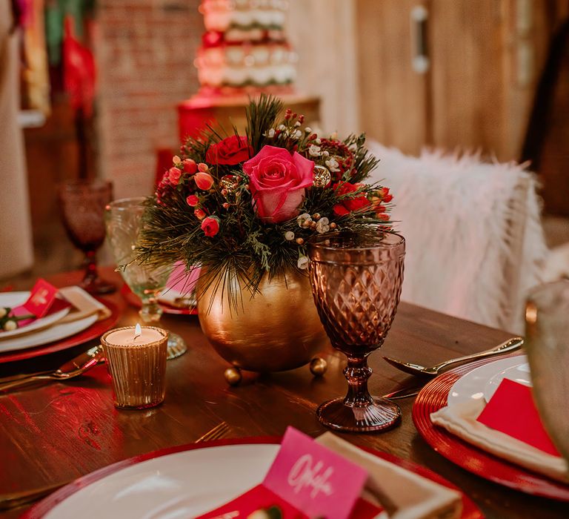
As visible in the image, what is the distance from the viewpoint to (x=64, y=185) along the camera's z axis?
1.33 metres

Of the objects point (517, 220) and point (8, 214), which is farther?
point (8, 214)

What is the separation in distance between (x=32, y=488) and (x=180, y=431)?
16 centimetres

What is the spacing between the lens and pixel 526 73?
4000 millimetres

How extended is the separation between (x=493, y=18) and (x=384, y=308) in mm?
3617

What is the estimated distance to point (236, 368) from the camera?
887 millimetres

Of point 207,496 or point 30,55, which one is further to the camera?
point 30,55

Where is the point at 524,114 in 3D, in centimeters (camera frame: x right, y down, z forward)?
(134, -81, 410)

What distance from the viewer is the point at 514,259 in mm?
1521

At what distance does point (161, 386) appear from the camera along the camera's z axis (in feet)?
2.74

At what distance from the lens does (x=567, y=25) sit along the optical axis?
12.7ft

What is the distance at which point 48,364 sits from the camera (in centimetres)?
100

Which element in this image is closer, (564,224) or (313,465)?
(313,465)

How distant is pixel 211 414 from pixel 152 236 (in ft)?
0.78

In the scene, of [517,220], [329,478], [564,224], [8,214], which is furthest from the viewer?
[564,224]

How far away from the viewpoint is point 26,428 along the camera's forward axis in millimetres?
790

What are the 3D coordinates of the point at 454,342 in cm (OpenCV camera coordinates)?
(23, 11, 100)

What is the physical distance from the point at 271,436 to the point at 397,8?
12.5 ft

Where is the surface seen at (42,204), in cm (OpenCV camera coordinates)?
(-134, -31, 406)

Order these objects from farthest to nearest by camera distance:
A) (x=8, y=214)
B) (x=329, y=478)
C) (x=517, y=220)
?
1. (x=8, y=214)
2. (x=517, y=220)
3. (x=329, y=478)

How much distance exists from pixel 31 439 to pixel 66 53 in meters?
3.49

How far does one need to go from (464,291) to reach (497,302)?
7 cm

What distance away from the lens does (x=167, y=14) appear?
4094 mm
